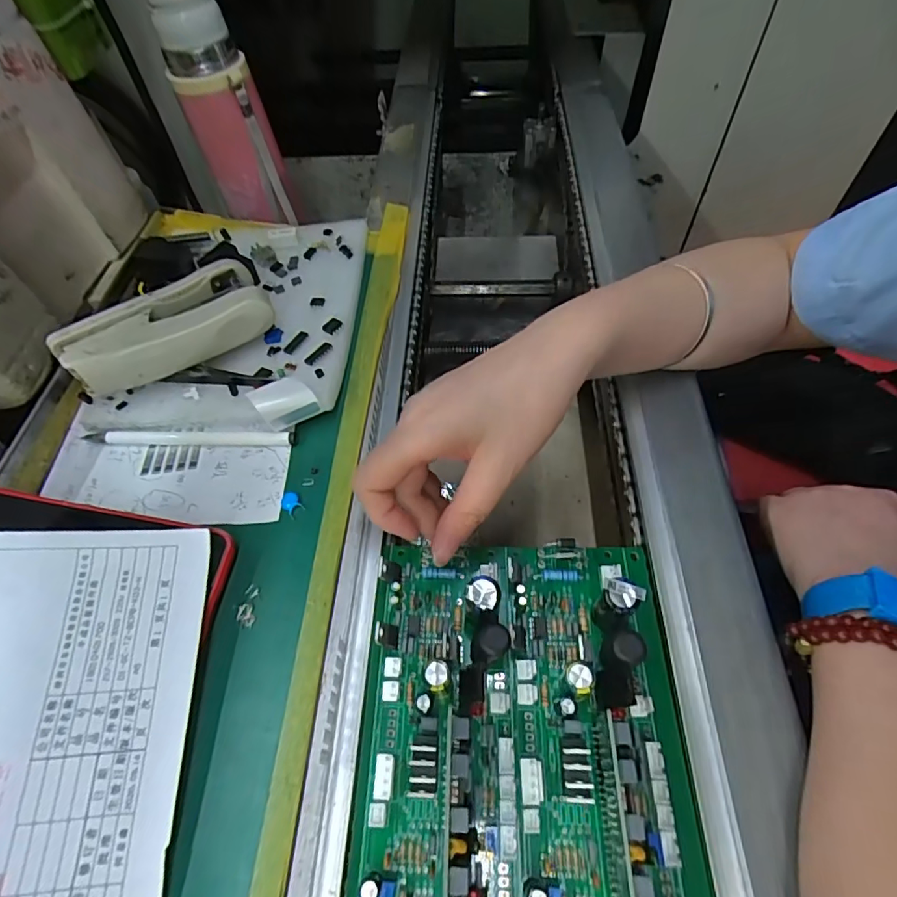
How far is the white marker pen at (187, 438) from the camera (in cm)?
30.0
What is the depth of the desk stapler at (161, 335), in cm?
30.9
